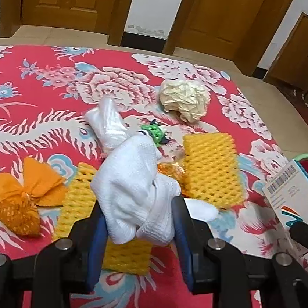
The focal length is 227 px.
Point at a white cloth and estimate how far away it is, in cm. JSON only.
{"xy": [135, 191], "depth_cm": 10.5}
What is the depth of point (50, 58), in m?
0.322
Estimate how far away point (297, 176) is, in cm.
18.4
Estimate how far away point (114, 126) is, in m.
0.219
